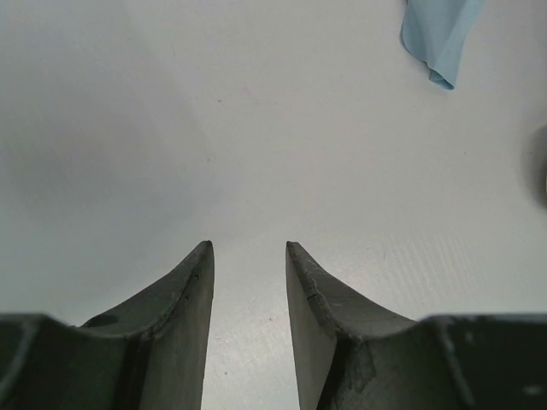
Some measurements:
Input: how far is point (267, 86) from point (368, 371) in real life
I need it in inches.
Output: 7.2 inches.
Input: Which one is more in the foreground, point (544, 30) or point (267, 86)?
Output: Point (267, 86).
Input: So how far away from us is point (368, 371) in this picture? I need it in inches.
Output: 2.0 inches.
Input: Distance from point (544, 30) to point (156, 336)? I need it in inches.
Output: 14.5 inches.
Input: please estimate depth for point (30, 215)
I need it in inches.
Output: 6.5 inches.
